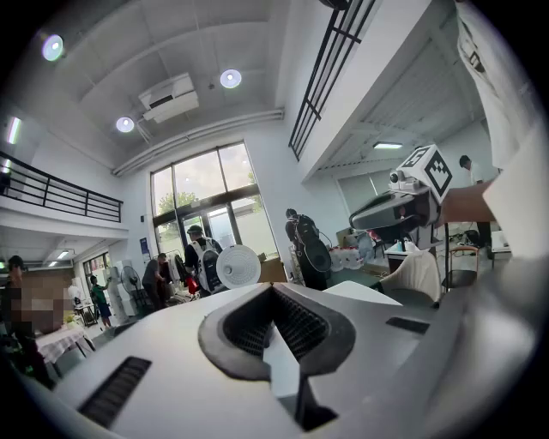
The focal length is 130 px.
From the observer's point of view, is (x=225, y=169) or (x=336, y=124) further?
(x=225, y=169)

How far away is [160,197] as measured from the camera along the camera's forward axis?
3441mm

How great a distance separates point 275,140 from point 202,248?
12.591ft

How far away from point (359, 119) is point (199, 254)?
10.547 ft

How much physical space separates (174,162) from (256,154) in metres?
2.862

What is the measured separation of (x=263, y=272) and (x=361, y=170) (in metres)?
4.611

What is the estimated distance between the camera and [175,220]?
3352mm

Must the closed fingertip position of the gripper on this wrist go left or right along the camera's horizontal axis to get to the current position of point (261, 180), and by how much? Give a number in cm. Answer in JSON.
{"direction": "left", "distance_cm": 26.7}

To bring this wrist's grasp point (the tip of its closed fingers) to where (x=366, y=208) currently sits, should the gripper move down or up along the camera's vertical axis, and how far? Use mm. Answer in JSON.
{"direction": "up", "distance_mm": 71}

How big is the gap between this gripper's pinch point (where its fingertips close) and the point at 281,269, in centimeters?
233.5

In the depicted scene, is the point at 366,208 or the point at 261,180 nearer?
the point at 366,208

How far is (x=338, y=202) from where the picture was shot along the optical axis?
3615mm

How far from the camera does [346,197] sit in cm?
367.8

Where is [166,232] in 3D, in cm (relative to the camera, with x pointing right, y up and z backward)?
(-313.1, -42.1, -329.9)

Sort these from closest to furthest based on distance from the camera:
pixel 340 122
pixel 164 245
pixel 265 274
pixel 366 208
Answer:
pixel 366 208
pixel 340 122
pixel 265 274
pixel 164 245

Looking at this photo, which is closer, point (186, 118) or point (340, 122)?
point (340, 122)

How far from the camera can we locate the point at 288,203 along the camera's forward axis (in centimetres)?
349.3

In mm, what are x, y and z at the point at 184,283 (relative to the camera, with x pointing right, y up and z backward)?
(-2137, -1618, -2697)

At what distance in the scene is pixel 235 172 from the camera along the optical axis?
12.379 ft

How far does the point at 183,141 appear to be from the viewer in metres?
3.198

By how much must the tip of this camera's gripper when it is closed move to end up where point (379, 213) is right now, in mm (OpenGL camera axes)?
(148, 62, -43)

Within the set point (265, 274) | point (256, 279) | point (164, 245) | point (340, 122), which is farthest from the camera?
point (164, 245)

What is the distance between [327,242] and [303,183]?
1811 mm

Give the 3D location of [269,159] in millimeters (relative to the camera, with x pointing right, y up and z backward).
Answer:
(-17, 1793, -3656)

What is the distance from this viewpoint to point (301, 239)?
83.88 inches

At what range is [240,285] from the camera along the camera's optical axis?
691mm

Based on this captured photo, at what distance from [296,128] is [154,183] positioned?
4.824m
